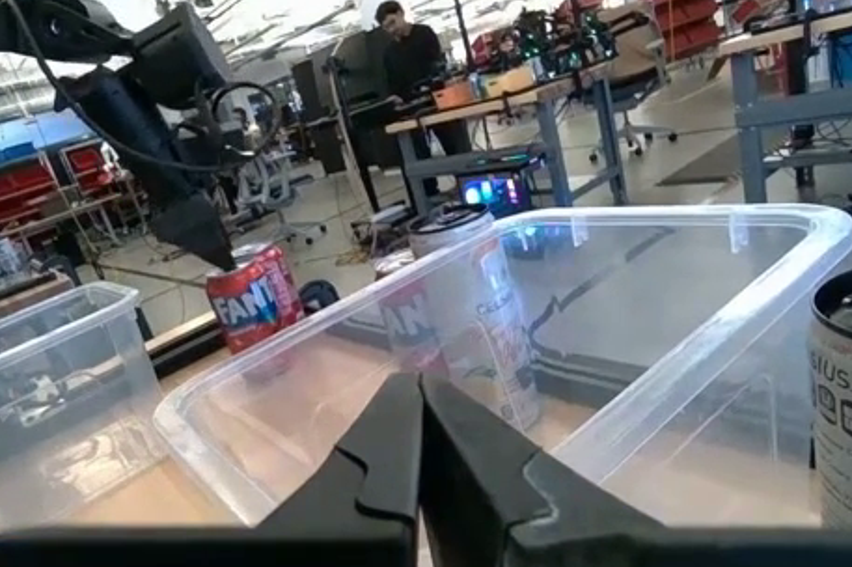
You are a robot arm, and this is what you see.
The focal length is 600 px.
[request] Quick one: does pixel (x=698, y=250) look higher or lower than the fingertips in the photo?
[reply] higher
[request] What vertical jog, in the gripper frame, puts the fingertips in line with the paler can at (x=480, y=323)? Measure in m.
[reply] 0.093 down
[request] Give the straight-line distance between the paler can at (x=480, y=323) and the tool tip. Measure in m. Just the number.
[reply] 0.289
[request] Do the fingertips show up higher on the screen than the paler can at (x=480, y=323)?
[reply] no
